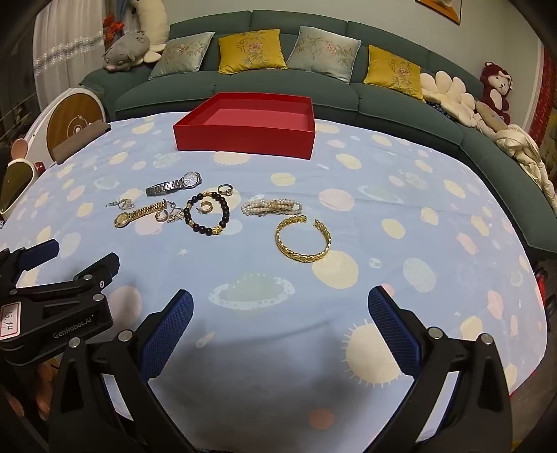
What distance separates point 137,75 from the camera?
3.151 ft

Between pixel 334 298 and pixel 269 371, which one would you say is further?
pixel 334 298

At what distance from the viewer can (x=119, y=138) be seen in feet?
1.290

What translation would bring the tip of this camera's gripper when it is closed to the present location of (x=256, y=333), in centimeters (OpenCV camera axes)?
(-1.9, 4.9, 2.7)

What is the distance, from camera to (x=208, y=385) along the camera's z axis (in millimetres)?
122

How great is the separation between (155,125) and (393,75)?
4.403 feet

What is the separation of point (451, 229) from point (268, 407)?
13.07 inches

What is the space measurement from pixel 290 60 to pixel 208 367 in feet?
4.905

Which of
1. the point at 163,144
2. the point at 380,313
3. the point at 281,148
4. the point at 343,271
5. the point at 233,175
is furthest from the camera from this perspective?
the point at 163,144

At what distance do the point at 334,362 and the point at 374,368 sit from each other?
0.036 m

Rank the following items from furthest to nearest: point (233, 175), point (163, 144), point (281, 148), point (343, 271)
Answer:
point (163, 144), point (281, 148), point (233, 175), point (343, 271)

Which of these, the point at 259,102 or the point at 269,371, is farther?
the point at 259,102

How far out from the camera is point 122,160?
0.324m

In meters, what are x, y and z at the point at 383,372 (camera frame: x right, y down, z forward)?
(0.087, 0.122, 0.132)

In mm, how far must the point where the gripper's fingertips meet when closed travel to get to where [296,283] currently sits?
64

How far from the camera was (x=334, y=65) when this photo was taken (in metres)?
0.993

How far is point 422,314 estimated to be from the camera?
0.167 meters

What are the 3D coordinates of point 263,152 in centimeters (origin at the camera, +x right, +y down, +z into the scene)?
(-2.4, -12.0, 33.3)

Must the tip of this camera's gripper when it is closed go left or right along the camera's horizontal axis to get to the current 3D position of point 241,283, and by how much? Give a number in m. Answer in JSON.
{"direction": "left", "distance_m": 0.035}

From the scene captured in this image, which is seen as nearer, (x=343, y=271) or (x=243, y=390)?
(x=243, y=390)

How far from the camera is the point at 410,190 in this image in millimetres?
306

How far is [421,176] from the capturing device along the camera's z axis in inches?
13.55

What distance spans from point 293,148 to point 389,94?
0.997 meters

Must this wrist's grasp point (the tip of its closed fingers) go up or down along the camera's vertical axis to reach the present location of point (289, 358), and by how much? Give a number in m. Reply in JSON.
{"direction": "down", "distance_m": 0.065}

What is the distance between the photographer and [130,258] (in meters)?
0.191

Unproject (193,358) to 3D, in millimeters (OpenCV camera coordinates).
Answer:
(-67, 104, 135)

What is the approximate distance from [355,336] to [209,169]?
28.6cm
